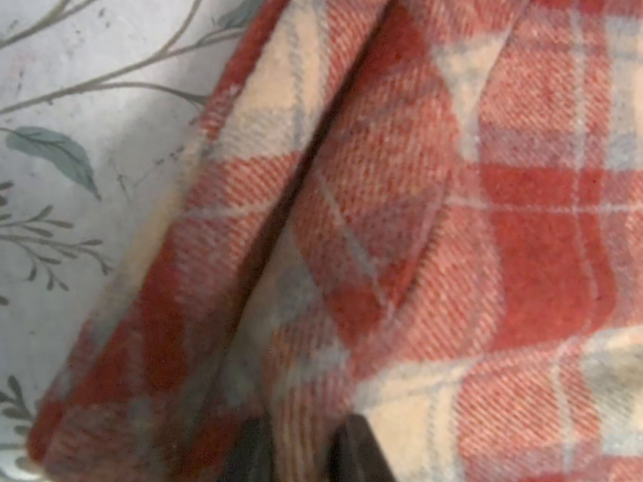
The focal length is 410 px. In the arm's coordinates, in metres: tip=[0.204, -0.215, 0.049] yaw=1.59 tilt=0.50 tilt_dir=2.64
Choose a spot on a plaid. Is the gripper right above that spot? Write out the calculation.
Plaid: pixel (521, 217)
Spot straight below the gripper: (268, 369)
Gap right in the picture ≈ 0.073 m
Gap up in the picture ≈ 0.046 m
Picture right, in the arm's axes = (cos(yaw), sin(yaw)) = (cos(1.59), sin(1.59)) = (-0.019, 1.000)
Picture up, in the arm's axes = (-sin(yaw), cos(yaw)) = (-1.000, -0.019)
Move = gap right × picture right + gap up × picture up = 0.073 × (-0.019, 1.000) + 0.046 × (-1.000, -0.019) = (-0.047, 0.072) m
Target = tip + move = (0.204, -0.215) + (-0.047, 0.072) = (0.157, -0.143) m
Length of the move = √((-0.047)² + 0.072²) = 0.086 m
Lined up (within 0.02 m)? 0.086 ≥ 0.02, so no
